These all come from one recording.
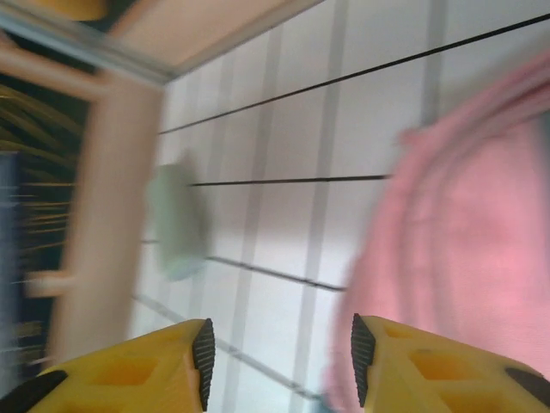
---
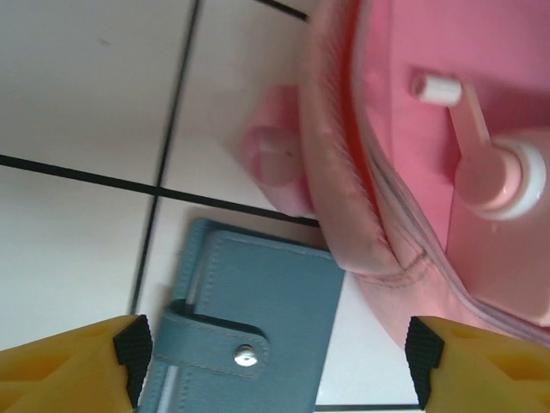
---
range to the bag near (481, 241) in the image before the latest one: 21.7 cm
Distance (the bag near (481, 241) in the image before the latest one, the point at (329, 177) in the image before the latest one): 14.4 cm
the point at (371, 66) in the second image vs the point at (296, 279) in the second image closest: The point at (371, 66) in the second image
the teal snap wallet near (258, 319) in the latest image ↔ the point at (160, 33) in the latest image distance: 13.5 cm
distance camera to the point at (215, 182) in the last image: 16.0 cm
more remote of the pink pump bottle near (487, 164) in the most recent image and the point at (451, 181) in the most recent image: The point at (451, 181) in the most recent image
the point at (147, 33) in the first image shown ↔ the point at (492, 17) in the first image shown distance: 50.4 cm
